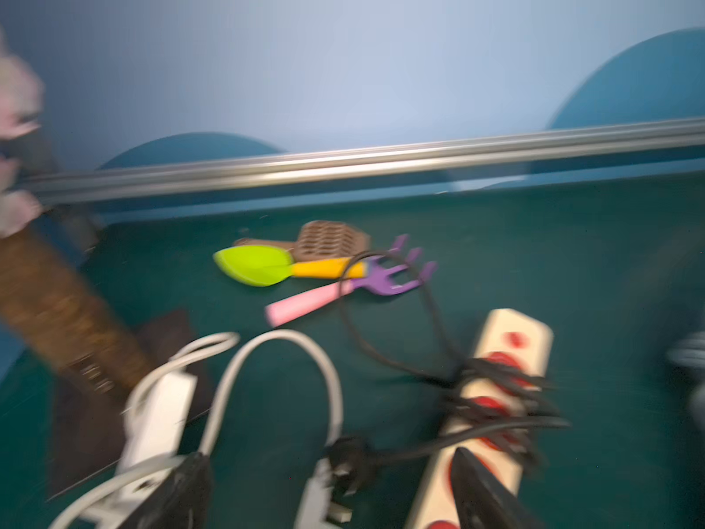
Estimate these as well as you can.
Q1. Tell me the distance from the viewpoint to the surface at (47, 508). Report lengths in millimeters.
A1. 195 millimetres

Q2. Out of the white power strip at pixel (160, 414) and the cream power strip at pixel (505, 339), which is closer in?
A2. the white power strip

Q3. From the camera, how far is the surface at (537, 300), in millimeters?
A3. 355 millimetres

